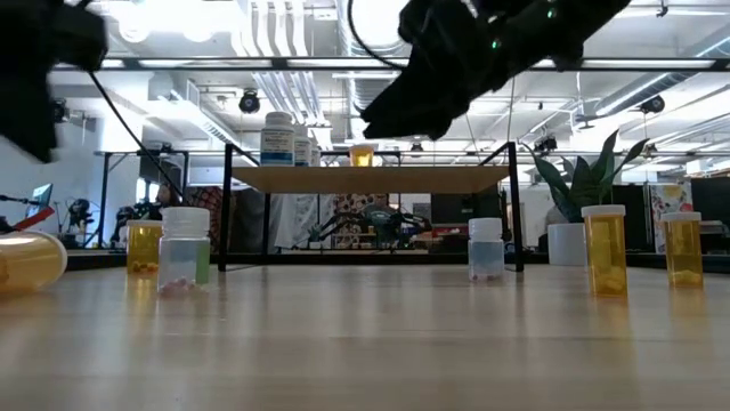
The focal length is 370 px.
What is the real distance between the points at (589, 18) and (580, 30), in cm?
1.8
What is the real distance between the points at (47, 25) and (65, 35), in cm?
1.4
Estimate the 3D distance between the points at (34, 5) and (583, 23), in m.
0.481
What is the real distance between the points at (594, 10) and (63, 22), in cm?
46.7
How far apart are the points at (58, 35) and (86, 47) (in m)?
0.020
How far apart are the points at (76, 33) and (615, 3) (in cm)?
47.4
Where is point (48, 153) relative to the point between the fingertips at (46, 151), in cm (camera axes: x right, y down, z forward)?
-0.5, 0.1, 0.8
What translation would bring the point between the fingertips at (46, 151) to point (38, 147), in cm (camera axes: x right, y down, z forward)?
-1.0, -0.3, 0.5
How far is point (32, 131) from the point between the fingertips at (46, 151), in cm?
2.0
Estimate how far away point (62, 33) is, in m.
0.313
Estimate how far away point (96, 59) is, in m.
0.347
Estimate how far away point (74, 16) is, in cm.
31.6
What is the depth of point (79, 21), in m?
0.317
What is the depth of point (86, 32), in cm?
31.8
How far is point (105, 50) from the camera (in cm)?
33.7
